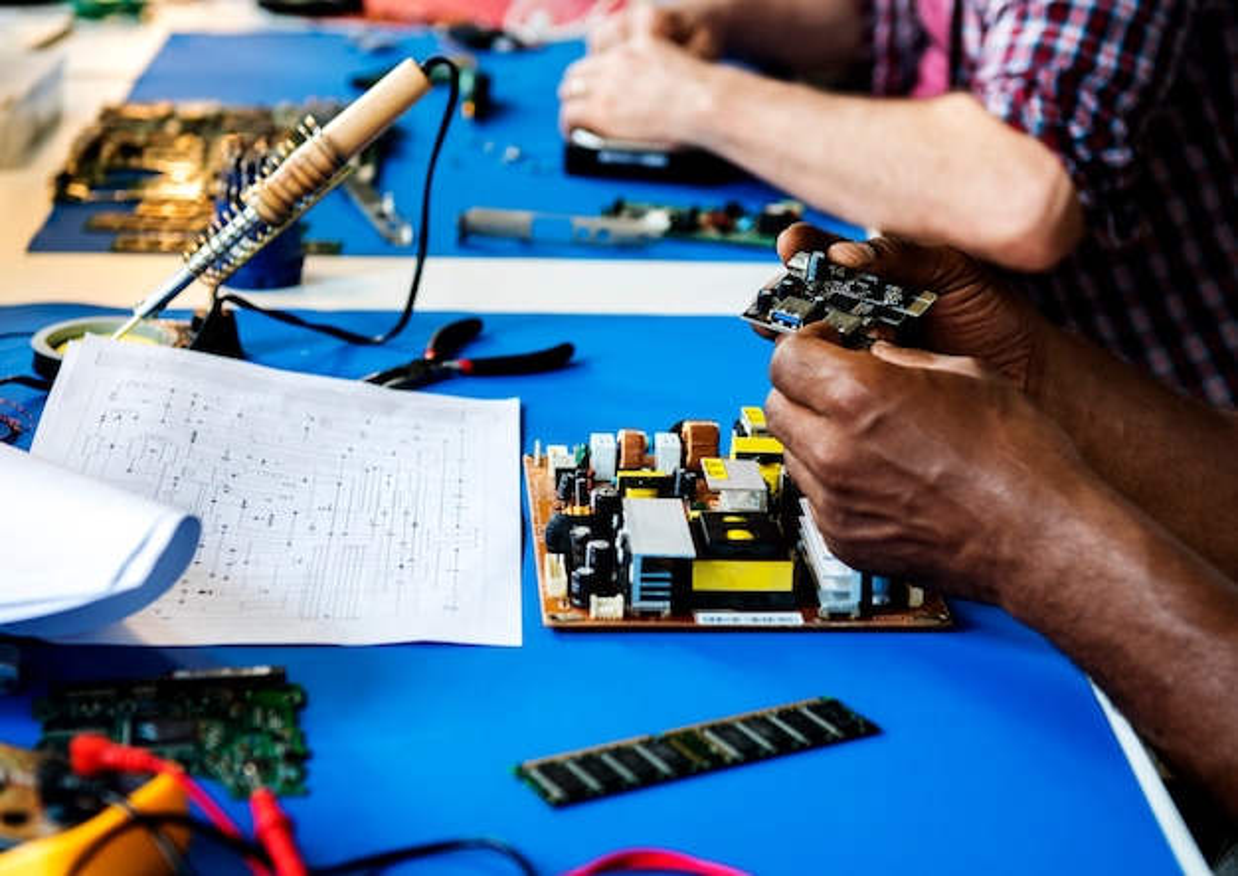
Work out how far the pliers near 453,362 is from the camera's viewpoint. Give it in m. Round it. Roughly 1.19 m from the viewpoint.
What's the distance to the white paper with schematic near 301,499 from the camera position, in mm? I'd estimate 1036 mm.
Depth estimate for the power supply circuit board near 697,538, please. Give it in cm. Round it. The depth is 99 cm.
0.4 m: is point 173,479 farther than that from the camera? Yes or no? yes
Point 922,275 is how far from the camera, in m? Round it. 1.10 m.
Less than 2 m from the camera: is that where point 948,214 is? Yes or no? yes
